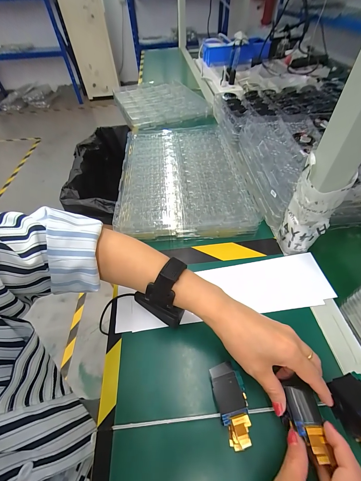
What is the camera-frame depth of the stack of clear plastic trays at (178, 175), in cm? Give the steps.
Edge pixels: (112, 219), (262, 219)
Real size parallel to the image plane ≈ 35.2 cm
Size in the image = 262 - 112 = 150 px
Focal length ≈ 220 px
Depth = focal length · real size / size in the image = 220 · 35.2 / 150 = 51.6 cm
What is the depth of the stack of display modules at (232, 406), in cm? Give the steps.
Edge pixels: (221, 363), (243, 450)
Real size parallel to the image plane ≈ 10.1 cm
Size in the image = √((243 - 221)² + (450 - 363)²) = 90 px
Depth = focal length · real size / size in the image = 220 · 10.1 / 90 = 24.7 cm
